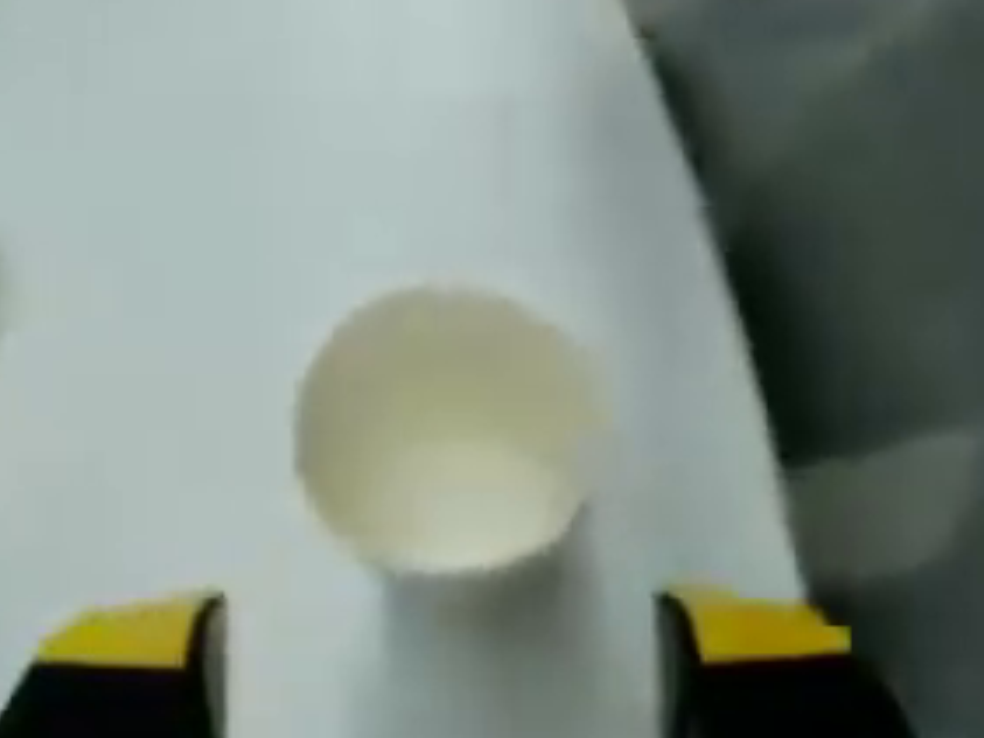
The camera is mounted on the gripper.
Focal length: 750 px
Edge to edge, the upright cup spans 2.7 inches.
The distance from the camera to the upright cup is 6.3 inches.
